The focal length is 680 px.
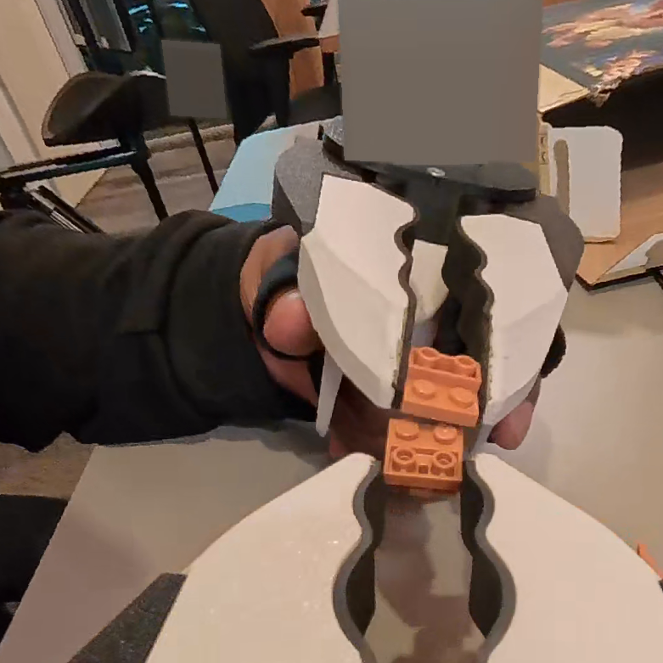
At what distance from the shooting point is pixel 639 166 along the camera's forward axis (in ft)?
1.70

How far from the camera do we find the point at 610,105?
64.0 cm

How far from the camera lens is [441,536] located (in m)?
0.25

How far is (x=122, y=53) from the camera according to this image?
1.86 metres

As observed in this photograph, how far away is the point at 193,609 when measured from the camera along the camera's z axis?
0.278ft

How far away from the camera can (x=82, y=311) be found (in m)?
0.37
